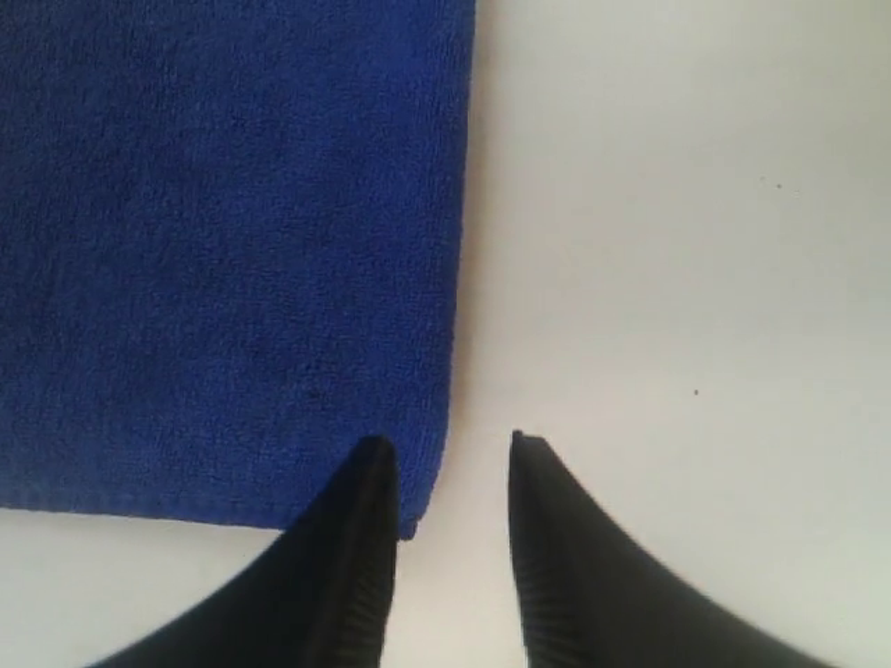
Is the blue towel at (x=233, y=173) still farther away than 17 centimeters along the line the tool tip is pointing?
no
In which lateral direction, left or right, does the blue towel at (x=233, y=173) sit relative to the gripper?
The blue towel at (x=233, y=173)? left.
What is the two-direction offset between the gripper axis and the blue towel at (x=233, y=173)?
Shift 5.6 centimeters to the left and 4.1 centimeters up.
